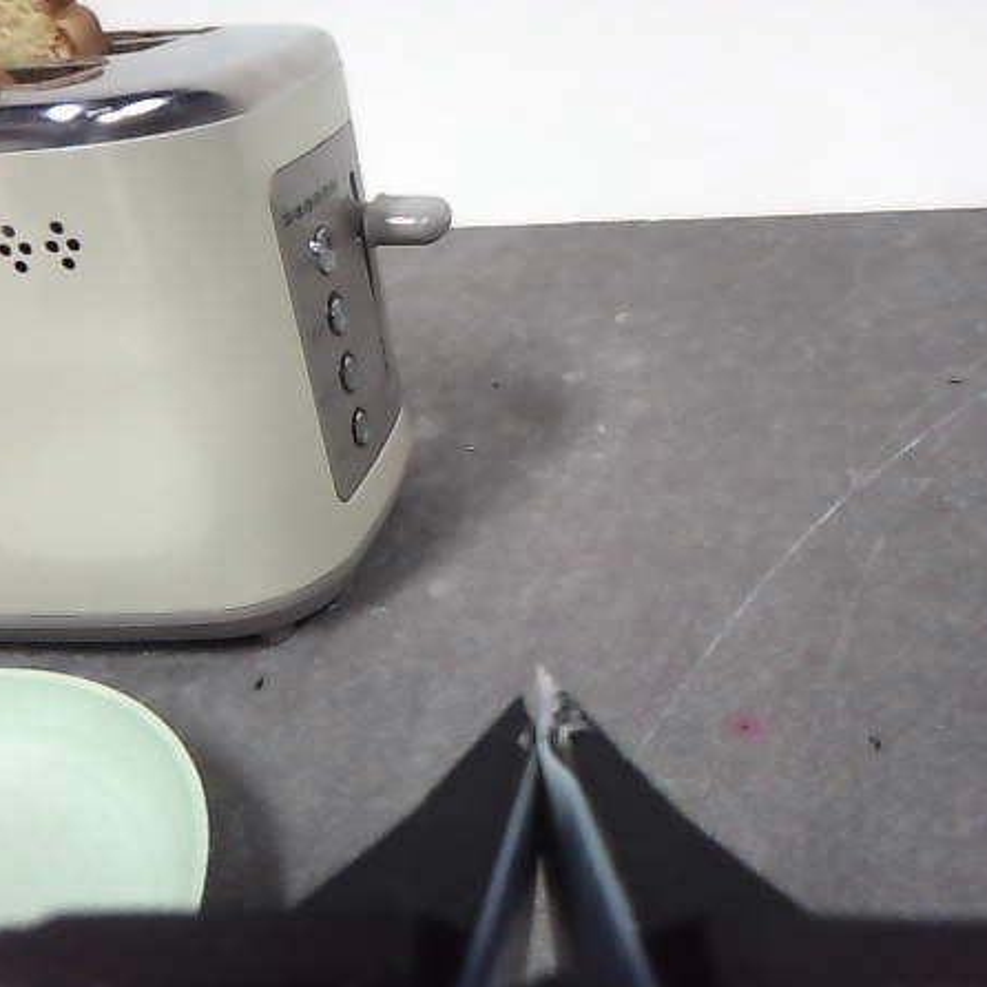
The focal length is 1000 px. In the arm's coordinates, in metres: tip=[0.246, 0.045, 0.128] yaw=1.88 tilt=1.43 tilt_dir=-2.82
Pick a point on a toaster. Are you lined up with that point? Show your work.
Toaster: at (111, 381)
Going straight down, the gripper lands: below the picture
Error right in the picture ~ -0.125 m
Error up in the picture ~ 0.168 m
Picture right, in the arm's axes = (cos(yaw), sin(yaw)) = (cos(1.88), sin(1.88)) = (-0.304, 0.953)
Picture up, in the arm's axes = (-sin(yaw), cos(yaw)) = (-0.953, -0.304)
Move = error right * picture right + error up * picture up = -0.125 * (-0.304, 0.953) + 0.168 * (-0.953, -0.304) = (-0.122, -0.170) m
New position = tip + move = (0.246, 0.045) + (-0.122, -0.170) = (0.124, -0.125) m
Distance to move = sqrt((-0.122)**2 + (-0.170)**2) = 0.209 m
Lined up (within 0.02 m)? 0.209 >= 0.02, so no
